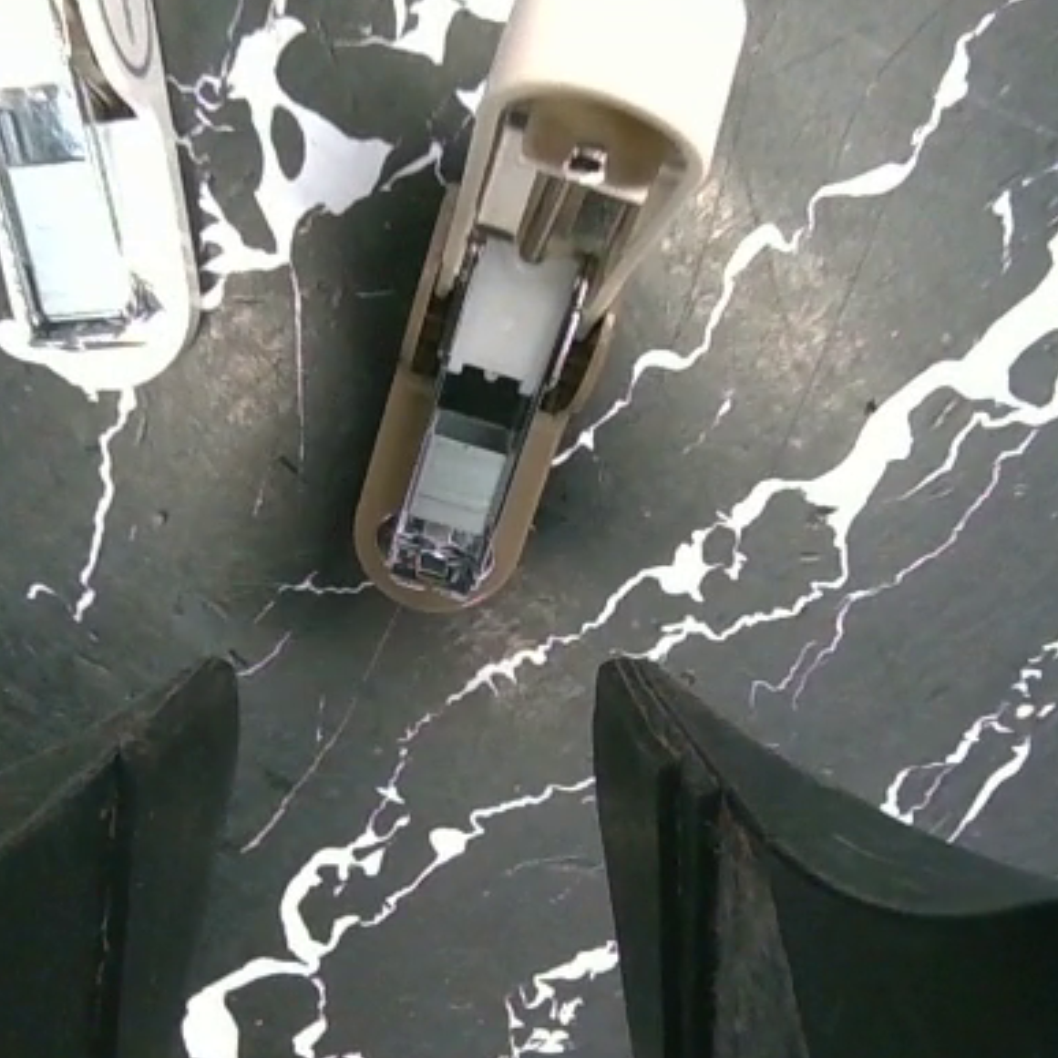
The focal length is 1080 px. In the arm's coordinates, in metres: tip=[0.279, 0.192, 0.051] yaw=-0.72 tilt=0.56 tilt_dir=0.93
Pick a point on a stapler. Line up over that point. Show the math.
Stapler: pixel (602, 107)
Going straight down, the gripper lands at: (429, 603)
Gap right in the picture ≈ 0.020 m
Gap up in the picture ≈ 0.071 m
Picture right, in the arm's axes = (cos(yaw), sin(yaw)) = (cos(-0.72), sin(-0.72)) = (0.752, -0.659)
Picture up, in the arm's axes = (-sin(yaw), cos(yaw)) = (0.659, 0.752)
Move = gap right × picture right + gap up × picture up = 0.020 × (0.752, -0.659) + 0.071 × (0.659, 0.752) = (0.062, 0.040) m
Goal = tip + move = (0.279, 0.192) + (0.062, 0.040) = (0.341, 0.232) m
Distance to move = √(0.062² + 0.040²) = 0.074 m
Lined up to begin with (within 0.02 m)? 0.074 ≥ 0.02, so no
